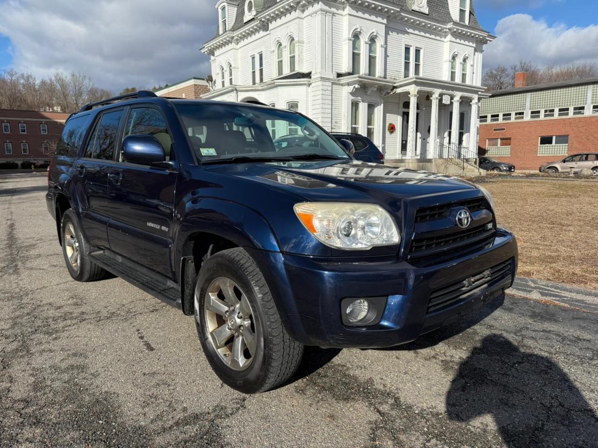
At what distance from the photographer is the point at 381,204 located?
7.48ft

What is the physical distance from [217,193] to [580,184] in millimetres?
18780

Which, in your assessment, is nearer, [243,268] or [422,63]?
[243,268]

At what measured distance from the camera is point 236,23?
27203 millimetres

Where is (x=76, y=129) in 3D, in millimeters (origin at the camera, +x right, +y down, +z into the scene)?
(-2593, -1099, 4883)

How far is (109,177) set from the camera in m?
3.76

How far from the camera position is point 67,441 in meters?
2.12

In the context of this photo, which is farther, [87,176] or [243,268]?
[87,176]

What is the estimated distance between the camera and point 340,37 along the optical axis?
21.8 metres

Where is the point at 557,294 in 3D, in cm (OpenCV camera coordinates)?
(261, 72, 423)

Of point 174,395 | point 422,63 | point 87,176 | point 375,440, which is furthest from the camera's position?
point 422,63

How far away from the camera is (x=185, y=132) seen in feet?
10.2

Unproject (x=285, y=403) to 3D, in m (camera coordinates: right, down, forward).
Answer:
(-0.08, 1.05, 2.44)

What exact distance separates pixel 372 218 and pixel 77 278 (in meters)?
3.91

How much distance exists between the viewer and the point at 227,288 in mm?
2551

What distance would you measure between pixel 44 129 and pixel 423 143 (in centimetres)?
6252

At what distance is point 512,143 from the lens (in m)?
38.6

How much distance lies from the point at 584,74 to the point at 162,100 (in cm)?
7764

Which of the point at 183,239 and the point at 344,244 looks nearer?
the point at 344,244

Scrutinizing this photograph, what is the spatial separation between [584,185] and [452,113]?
11.8 meters

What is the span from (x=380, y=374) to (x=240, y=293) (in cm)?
107

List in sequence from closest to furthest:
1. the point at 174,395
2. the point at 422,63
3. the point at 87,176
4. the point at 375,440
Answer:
the point at 375,440, the point at 174,395, the point at 87,176, the point at 422,63

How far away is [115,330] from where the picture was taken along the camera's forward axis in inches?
136
